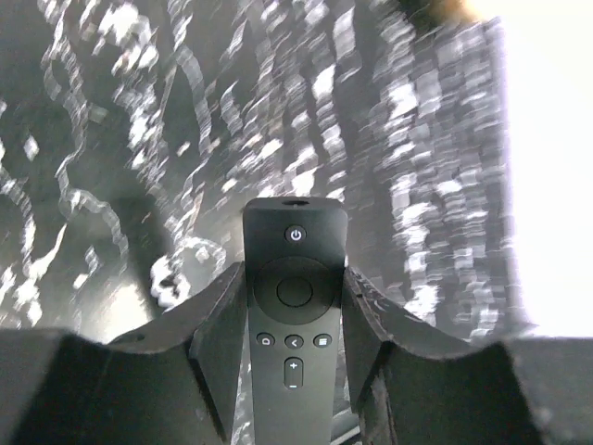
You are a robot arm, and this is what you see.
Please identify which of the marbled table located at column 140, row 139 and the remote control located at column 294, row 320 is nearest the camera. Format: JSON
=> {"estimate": "remote control"}
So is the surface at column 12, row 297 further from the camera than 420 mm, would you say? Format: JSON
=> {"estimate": false}
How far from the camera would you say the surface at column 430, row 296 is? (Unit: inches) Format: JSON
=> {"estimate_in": 18.3}
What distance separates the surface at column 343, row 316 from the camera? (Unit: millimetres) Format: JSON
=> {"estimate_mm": 136}
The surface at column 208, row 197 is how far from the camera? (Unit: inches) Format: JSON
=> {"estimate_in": 12.0}
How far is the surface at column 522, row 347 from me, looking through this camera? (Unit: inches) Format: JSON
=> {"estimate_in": 1.4}
